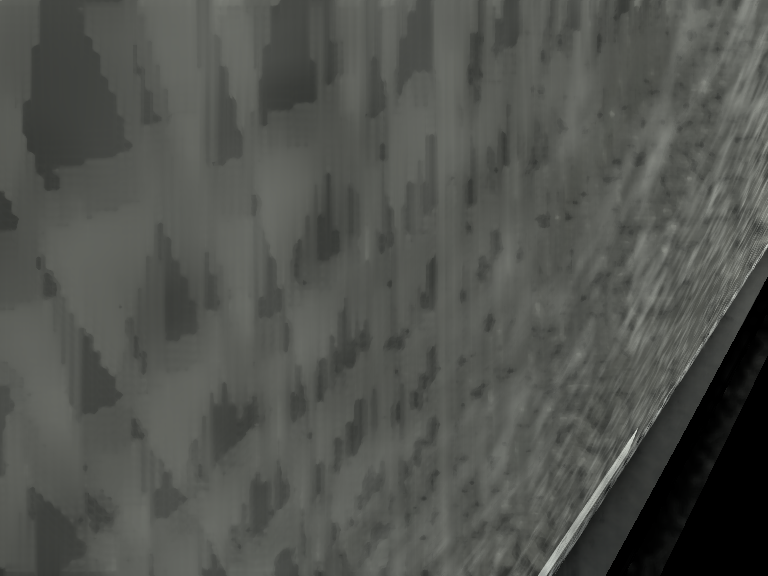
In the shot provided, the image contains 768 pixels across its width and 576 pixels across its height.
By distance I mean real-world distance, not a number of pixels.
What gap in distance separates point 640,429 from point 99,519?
114.9 centimetres

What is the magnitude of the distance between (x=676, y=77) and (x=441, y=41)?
24.6 cm

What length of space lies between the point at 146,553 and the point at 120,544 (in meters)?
0.011

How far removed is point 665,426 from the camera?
1.192 metres

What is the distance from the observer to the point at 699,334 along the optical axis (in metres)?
1.157

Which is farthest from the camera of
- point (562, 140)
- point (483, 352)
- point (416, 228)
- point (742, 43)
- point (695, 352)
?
point (695, 352)

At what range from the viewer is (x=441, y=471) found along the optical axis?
271 mm

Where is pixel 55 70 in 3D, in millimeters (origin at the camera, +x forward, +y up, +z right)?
(77, 37, -56)

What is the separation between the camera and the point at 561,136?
21.6 cm

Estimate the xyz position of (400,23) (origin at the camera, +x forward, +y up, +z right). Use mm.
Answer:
(124, 73, 5)

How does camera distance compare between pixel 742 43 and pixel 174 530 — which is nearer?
pixel 174 530

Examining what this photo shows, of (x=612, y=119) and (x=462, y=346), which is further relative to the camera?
(x=612, y=119)

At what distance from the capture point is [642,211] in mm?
361

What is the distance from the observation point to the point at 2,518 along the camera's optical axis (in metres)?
0.100

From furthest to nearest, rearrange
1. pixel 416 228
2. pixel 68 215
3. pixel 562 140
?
1. pixel 562 140
2. pixel 416 228
3. pixel 68 215

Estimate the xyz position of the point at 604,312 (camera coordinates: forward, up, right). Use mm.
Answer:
(399, -22, 196)

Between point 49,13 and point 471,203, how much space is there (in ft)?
0.467

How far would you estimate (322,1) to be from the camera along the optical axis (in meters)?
0.106

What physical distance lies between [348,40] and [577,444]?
0.560 metres

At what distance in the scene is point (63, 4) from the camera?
0.245 feet

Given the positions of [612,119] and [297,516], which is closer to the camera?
[297,516]

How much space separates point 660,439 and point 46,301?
138.3 centimetres

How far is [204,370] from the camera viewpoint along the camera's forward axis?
122 mm
